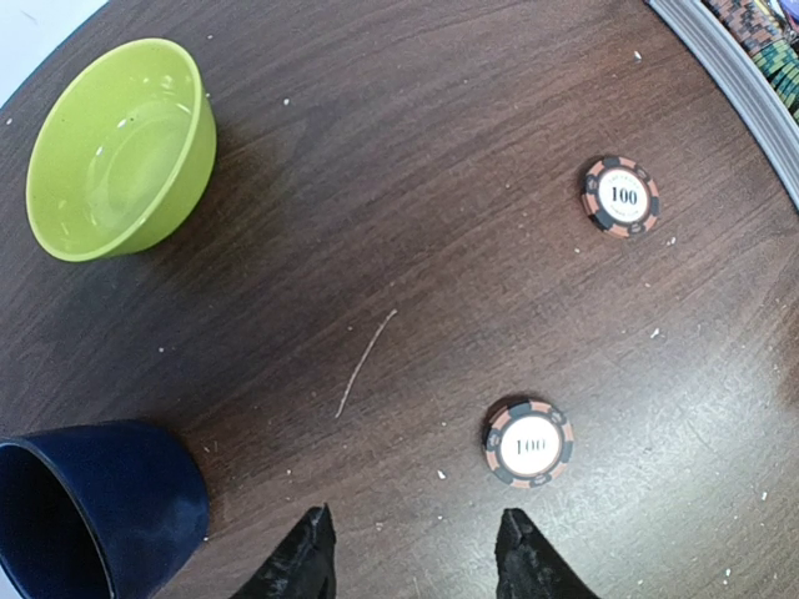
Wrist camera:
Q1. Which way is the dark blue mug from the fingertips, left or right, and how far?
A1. Left: 10.9 centimetres

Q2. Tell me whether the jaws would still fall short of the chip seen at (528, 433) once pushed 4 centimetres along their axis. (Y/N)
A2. Y

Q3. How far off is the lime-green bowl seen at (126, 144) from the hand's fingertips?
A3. About 23.7 centimetres

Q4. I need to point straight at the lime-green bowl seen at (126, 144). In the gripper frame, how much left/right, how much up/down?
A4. Left: 16.2 centimetres; up: 9.6 centimetres

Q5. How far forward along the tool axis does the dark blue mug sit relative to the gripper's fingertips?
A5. About 0.9 centimetres

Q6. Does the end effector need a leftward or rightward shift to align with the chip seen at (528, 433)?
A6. Right

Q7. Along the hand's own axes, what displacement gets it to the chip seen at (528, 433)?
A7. Right: 5.0 centimetres; down: 3.4 centimetres; forward: 7.5 centimetres

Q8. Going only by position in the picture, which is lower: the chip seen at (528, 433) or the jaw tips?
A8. The jaw tips

